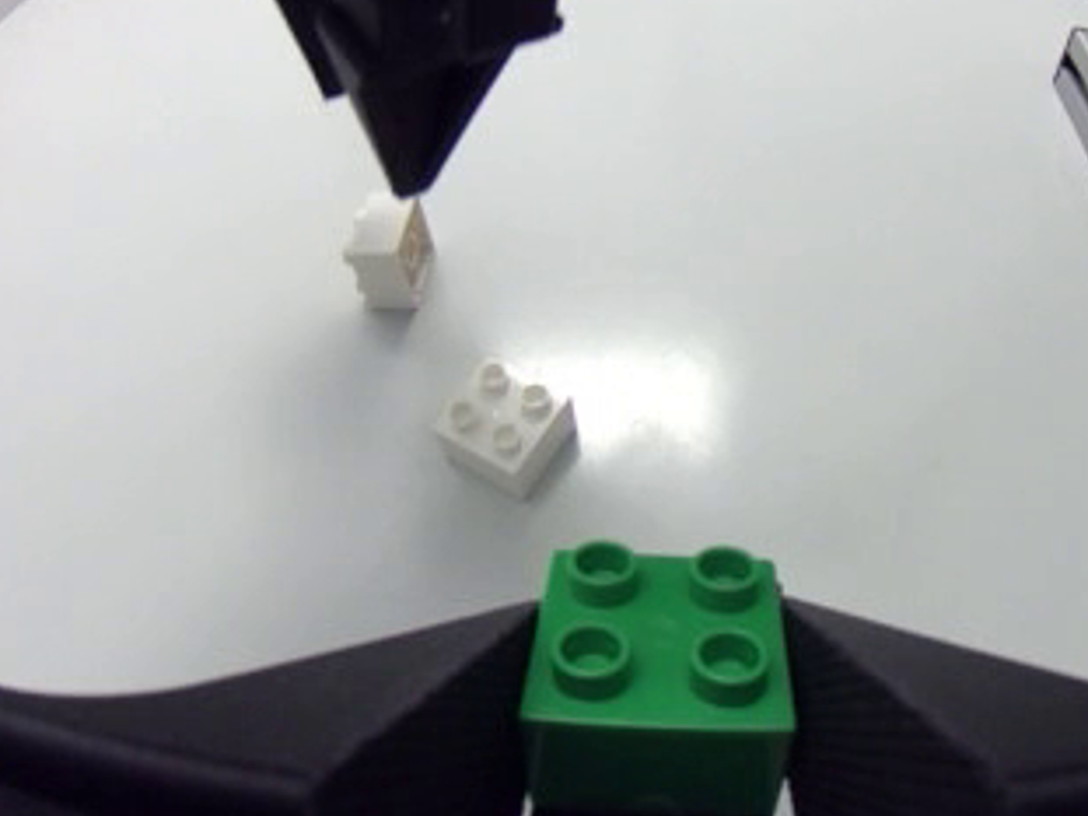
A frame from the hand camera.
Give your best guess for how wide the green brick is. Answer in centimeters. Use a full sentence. The green brick measures 3.0 cm across.
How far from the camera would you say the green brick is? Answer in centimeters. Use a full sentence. The estimated depth of the green brick from the camera is 8.2 cm.
